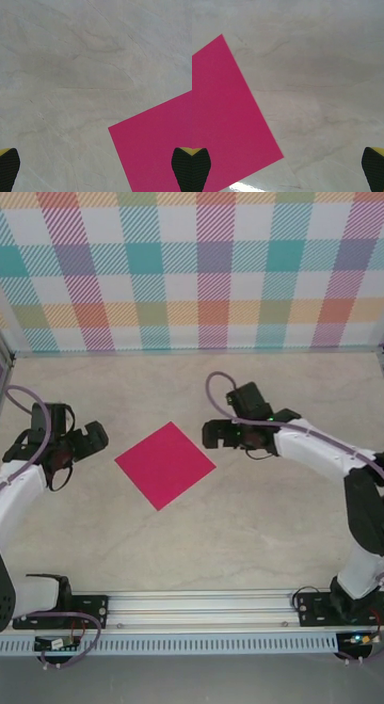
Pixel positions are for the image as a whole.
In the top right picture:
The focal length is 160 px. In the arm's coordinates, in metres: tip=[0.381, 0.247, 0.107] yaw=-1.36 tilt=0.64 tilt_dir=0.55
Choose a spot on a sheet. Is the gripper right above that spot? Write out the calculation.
Sheet: at (209, 116)
Where the gripper would land: (305, 137)
Gap right in the picture ~ -0.131 m
Gap up in the picture ~ 0.026 m
Picture right, in the arm's axes = (cos(yaw), sin(yaw)) = (cos(-1.36), sin(-1.36)) = (0.209, -0.978)
Picture up, in the arm's axes = (-sin(yaw), cos(yaw)) = (0.978, 0.209)
Move = gap right * picture right + gap up * picture up = -0.131 * (0.209, -0.978) + 0.026 * (0.978, 0.209) = (-0.002, 0.134) m
Target = tip + move = (0.381, 0.247) + (-0.002, 0.134) = (0.379, 0.381) m
Length of the move = sqrt((-0.002)**2 + 0.134**2) = 0.134 m
Lined up (within 0.02 m)? 0.134 >= 0.02, so no
